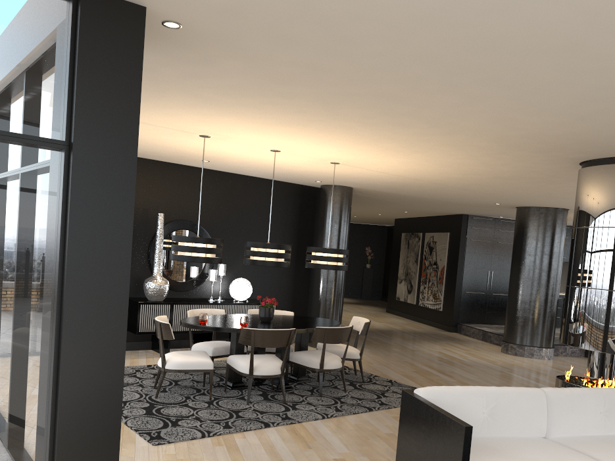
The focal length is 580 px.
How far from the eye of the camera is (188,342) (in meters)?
8.72

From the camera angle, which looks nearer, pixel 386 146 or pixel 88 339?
pixel 88 339

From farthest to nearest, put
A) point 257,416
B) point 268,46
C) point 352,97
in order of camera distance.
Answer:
point 257,416 > point 352,97 > point 268,46

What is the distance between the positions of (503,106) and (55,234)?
9.87 feet

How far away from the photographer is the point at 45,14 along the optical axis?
275 centimetres

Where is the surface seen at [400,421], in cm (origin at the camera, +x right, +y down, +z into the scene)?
(63, 129, 383)

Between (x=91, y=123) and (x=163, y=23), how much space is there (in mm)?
702

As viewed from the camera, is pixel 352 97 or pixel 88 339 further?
pixel 352 97

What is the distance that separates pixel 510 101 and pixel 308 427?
10.7 ft

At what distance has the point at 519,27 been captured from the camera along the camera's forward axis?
9.11 feet

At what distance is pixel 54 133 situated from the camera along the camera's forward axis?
2.77 meters

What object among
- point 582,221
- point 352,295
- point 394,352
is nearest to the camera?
point 582,221

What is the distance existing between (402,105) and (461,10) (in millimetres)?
1679

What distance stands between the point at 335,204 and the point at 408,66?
6257 mm

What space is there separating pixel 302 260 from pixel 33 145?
7532 mm

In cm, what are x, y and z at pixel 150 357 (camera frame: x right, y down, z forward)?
(-214, 173, 783)

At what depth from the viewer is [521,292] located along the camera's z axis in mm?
10517

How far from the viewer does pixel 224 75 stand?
3.95 m

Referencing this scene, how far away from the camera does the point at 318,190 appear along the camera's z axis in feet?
33.6

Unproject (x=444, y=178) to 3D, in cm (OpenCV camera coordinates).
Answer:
(184, -69, 788)

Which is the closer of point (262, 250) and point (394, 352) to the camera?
point (262, 250)

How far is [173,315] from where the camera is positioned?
7.95 metres

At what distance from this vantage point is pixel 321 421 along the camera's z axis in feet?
17.9
